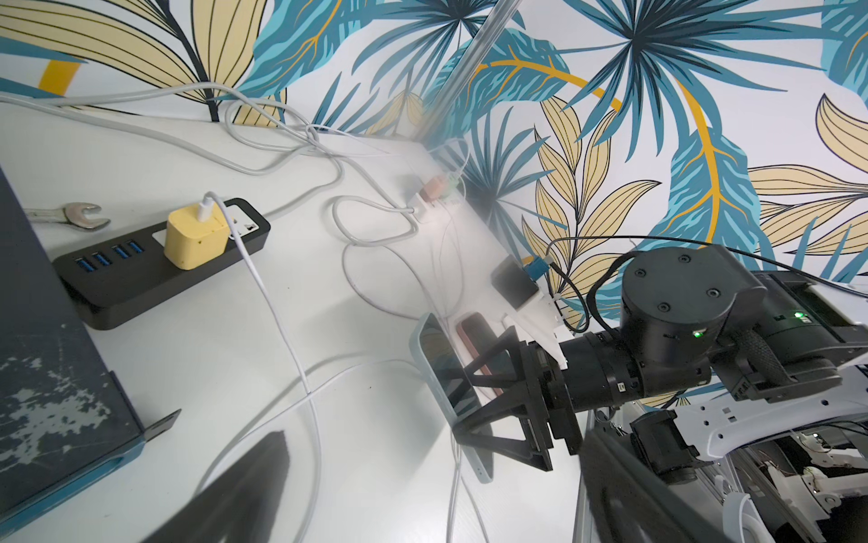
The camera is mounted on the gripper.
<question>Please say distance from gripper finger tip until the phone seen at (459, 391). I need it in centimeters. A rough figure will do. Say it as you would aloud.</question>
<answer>twenty-two centimetres</answer>
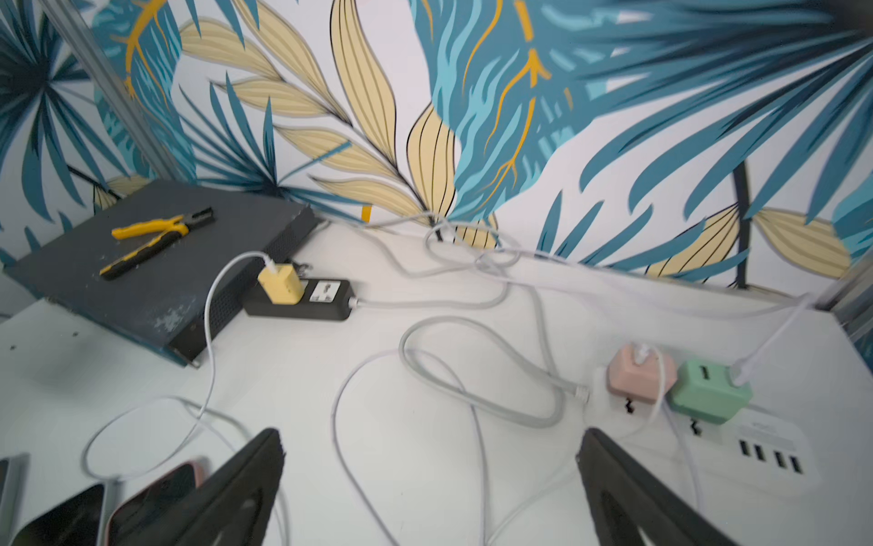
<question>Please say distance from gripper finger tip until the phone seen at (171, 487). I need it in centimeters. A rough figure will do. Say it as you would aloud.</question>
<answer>thirty-four centimetres</answer>
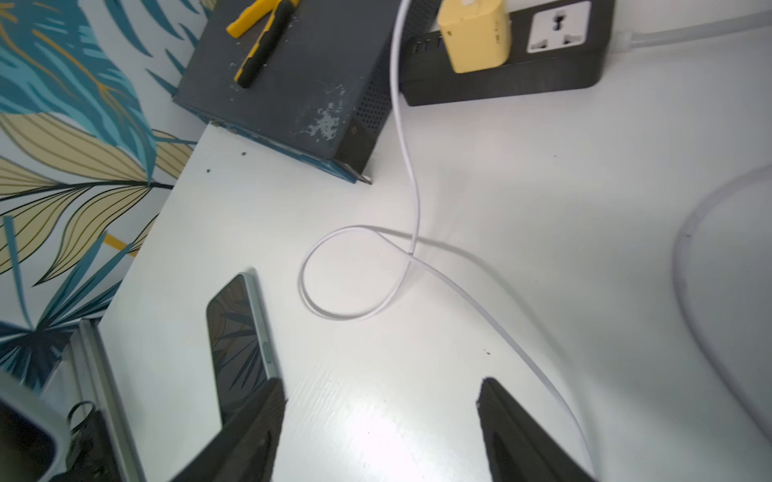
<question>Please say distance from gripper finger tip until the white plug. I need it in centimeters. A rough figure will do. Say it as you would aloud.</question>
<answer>twenty-five centimetres</answer>
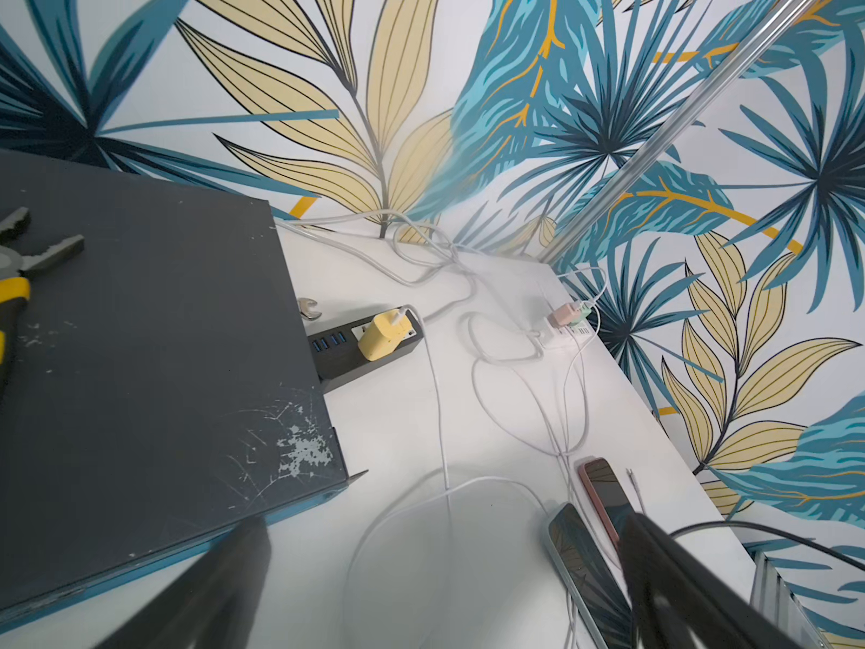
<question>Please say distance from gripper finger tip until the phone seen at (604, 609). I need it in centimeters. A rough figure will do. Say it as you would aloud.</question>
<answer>forty-two centimetres</answer>
